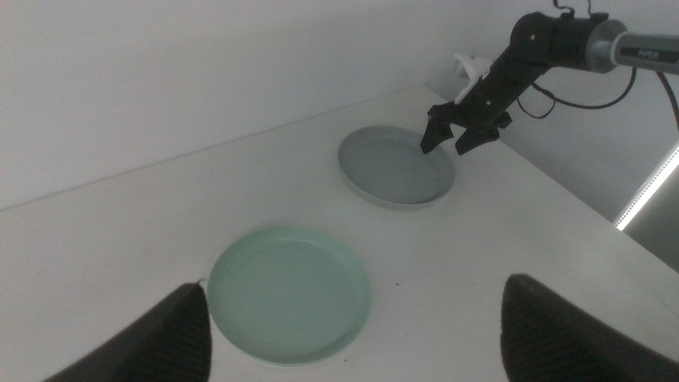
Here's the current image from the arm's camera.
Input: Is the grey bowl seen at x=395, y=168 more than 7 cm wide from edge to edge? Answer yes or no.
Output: yes
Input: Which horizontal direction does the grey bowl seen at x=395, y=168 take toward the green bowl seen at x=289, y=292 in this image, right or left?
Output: left
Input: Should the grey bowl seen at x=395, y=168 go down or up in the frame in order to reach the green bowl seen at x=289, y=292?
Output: down
